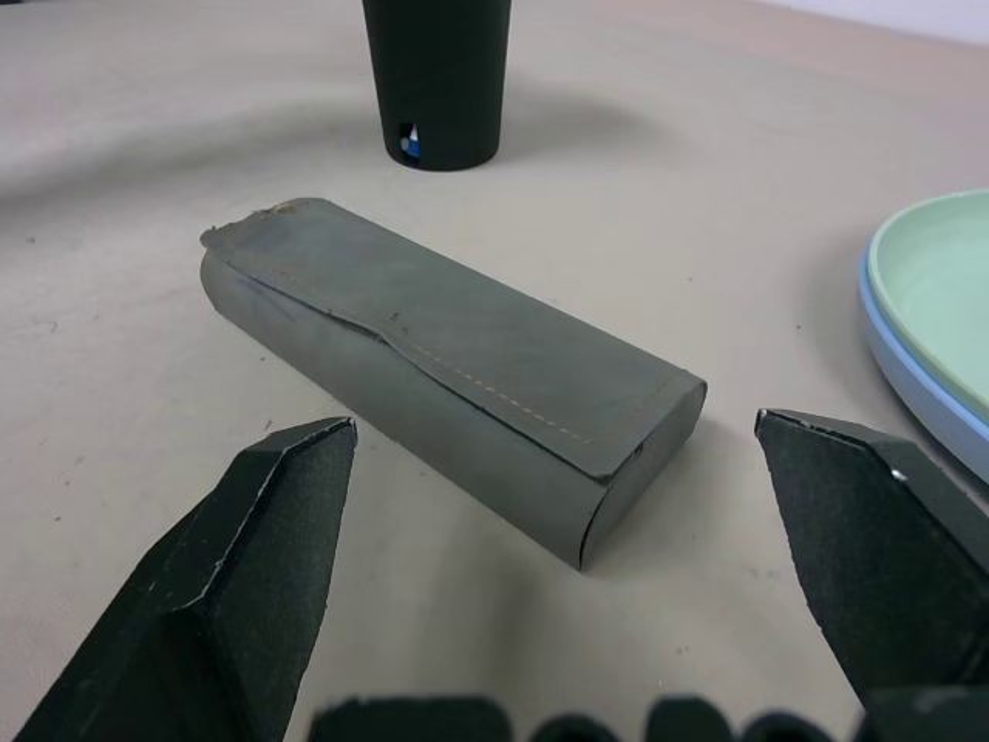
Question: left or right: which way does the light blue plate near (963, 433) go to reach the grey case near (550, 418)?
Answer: left

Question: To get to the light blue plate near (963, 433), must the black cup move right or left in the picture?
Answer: right

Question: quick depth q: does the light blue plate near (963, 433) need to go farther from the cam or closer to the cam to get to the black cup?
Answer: farther

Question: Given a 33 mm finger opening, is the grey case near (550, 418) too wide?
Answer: Yes

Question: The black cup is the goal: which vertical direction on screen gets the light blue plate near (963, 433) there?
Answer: up

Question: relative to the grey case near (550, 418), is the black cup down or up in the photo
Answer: up

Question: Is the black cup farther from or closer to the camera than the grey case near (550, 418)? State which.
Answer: farther

